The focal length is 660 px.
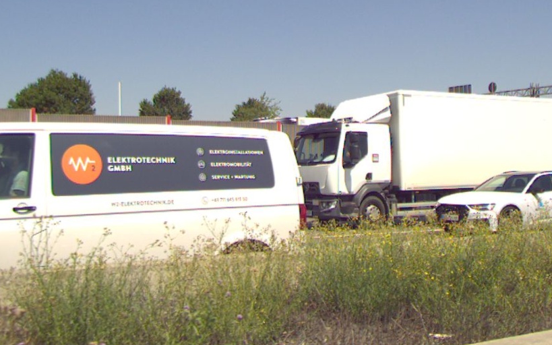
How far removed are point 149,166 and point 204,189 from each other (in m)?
0.63

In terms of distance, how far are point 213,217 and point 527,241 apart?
124 inches

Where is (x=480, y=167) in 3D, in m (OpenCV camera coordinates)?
(5.88, -0.14, 19.05)

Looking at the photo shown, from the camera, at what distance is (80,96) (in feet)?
249

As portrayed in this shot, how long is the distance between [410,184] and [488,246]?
1461 centimetres

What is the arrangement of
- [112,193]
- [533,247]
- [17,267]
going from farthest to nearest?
[112,193]
[17,267]
[533,247]

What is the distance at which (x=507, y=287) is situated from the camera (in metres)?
3.89

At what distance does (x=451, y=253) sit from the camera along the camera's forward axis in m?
4.27

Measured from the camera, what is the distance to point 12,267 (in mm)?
5927

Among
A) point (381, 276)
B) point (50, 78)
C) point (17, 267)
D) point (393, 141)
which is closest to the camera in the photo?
point (381, 276)

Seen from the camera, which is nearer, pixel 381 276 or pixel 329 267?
pixel 381 276

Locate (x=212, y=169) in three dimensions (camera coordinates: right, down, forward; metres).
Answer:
(-0.67, -0.03, 6.98)

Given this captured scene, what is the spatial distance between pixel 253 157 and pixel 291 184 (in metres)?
0.54

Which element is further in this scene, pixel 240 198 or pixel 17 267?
pixel 240 198

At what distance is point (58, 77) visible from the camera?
75.4 meters

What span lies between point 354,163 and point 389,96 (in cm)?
1017

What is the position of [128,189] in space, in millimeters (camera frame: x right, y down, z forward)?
(-1441, 151, 6479)

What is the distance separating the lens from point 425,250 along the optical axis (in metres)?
4.09

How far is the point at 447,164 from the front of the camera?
18417 mm

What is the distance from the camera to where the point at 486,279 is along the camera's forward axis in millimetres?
4123

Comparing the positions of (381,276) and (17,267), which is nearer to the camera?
(381,276)

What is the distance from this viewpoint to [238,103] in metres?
74.4

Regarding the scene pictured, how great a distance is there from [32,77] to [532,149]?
67.2 m
